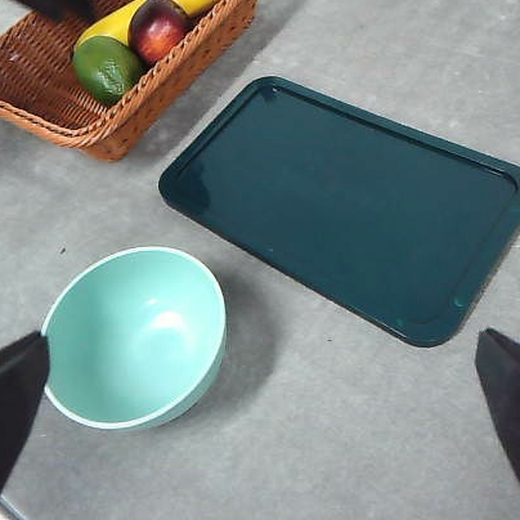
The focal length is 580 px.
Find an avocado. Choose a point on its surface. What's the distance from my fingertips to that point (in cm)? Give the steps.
Where the fingertips would meet: pixel (267, 348), depth ≈ 12.3 cm
Avocado: pixel (110, 67), depth ≈ 51.4 cm
Ahead = object depth − fingertip depth = 51.4 − 12.3 = 39.1 cm
Right of the fingertips ≈ -13.6 cm
Down from the fingertips ≈ -15.5 cm
Total distance = √(ahead² + right² + down²) = √(39.1² + (-13.6)² + (-15.5)²) = 44.2 cm
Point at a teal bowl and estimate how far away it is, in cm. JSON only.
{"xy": [134, 339], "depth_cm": 40.7}
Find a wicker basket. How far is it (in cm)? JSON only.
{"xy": [35, 97], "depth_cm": 58.4}
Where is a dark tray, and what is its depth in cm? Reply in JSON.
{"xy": [349, 204], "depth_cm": 44.7}
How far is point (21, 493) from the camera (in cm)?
37.0
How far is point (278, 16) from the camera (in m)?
0.60
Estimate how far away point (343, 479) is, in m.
0.34
